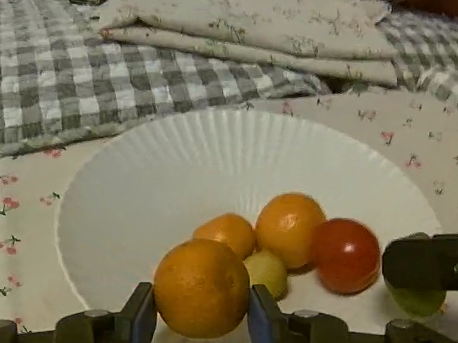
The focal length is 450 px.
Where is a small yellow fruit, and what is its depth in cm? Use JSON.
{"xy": [266, 271], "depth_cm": 21.9}
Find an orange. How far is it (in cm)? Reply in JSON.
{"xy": [200, 282], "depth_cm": 14.6}
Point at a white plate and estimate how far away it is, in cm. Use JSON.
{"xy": [170, 174], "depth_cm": 28.8}
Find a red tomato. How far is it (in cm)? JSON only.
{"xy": [346, 252], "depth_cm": 20.9}
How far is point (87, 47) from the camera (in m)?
0.385
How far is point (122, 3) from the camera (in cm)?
43.5
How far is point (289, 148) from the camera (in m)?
0.307
